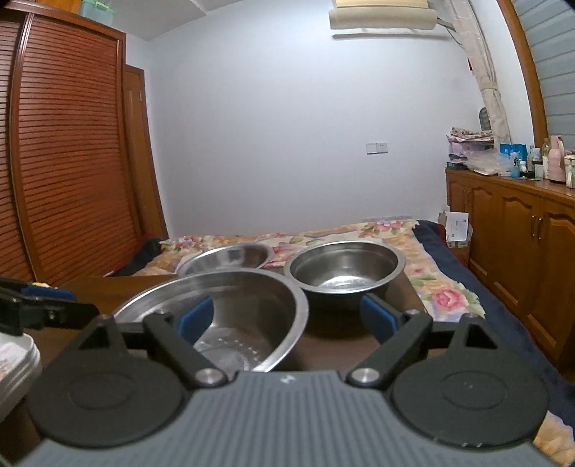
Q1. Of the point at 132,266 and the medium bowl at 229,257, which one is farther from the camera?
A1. point at 132,266

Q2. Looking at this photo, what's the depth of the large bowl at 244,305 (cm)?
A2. 23.9

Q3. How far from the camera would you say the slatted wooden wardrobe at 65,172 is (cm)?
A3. 81.5

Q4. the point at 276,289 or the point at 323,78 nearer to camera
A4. point at 276,289

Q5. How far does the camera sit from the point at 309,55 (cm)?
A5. 179.4

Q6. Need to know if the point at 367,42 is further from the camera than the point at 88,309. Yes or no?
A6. Yes

